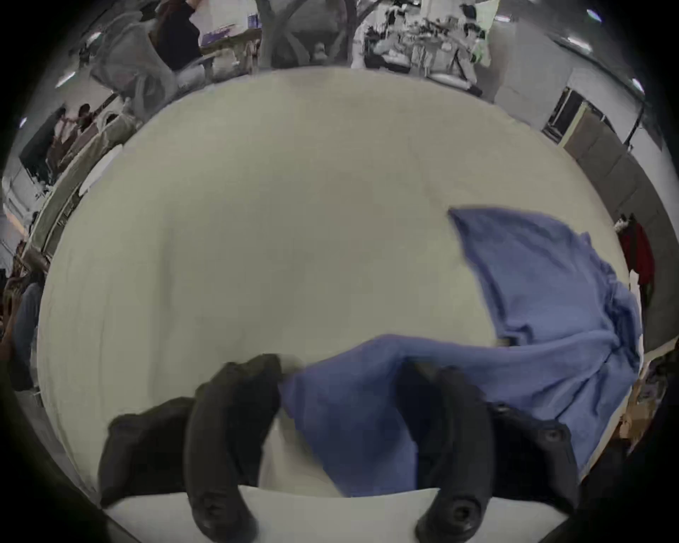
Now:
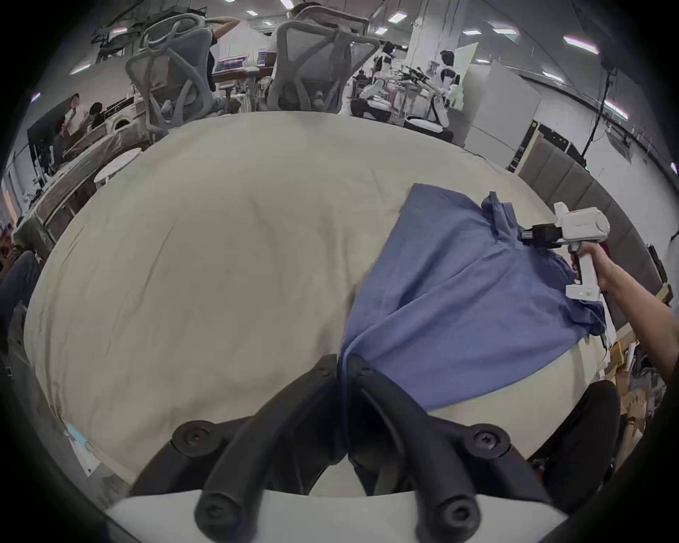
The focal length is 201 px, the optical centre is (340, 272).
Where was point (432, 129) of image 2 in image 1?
[459, 85]
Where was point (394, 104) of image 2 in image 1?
[412, 58]
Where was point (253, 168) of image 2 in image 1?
[206, 167]
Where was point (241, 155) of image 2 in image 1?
[198, 145]
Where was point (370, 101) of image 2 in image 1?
[386, 56]
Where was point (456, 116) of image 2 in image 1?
[483, 72]
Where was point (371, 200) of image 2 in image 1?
[409, 225]
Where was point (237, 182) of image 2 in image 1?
[178, 203]
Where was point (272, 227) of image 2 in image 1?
[212, 325]
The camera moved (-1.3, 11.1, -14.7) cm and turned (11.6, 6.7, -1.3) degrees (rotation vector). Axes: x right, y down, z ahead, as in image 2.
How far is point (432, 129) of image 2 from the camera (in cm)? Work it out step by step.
In image 1: (459, 85)
Lens distortion: too large to triangulate
Estimated depth ≈ 210.7 cm
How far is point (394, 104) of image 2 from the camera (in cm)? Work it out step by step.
In image 1: (412, 58)
Lens distortion: too large to triangulate
Estimated depth ≈ 277.1 cm
